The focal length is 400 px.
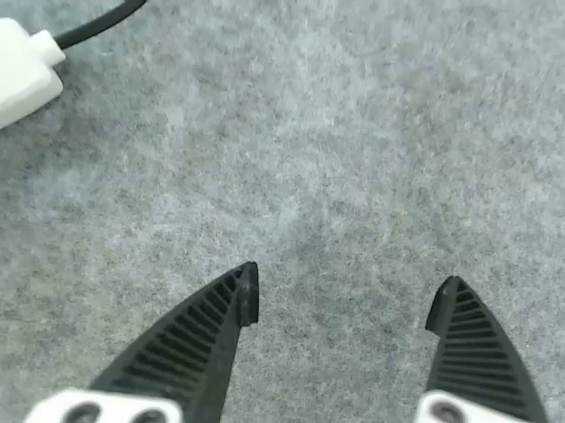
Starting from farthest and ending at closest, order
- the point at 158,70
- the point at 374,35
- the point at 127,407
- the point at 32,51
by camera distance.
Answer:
the point at 374,35 > the point at 158,70 > the point at 32,51 > the point at 127,407

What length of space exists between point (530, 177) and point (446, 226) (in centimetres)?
5.4

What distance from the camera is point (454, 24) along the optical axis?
0.201 meters

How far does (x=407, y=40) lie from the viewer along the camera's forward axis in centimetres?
19.6

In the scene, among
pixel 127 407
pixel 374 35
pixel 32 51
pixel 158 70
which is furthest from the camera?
pixel 374 35

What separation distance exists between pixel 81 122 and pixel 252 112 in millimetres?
71

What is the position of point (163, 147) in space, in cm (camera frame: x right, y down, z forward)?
(-4.9, -2.6, 17.0)

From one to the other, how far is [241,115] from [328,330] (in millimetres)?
103

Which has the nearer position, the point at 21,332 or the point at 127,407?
the point at 127,407

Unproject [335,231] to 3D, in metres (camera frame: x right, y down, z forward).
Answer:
(0.026, 0.011, 0.182)

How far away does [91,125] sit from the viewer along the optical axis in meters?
0.165

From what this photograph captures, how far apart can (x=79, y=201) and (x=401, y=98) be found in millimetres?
151

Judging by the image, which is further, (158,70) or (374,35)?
(374,35)

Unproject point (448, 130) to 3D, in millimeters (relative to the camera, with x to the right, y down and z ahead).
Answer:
(83, -38, 197)

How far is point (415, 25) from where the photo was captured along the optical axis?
0.646 feet

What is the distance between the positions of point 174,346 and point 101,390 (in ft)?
0.061

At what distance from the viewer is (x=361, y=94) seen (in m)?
0.189

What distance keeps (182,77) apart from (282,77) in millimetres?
44

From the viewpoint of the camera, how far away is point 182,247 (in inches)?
6.66

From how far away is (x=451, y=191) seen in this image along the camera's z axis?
0.640ft

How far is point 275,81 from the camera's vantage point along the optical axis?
0.181 meters

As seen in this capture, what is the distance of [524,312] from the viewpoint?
0.198 m

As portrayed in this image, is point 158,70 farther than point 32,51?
Yes
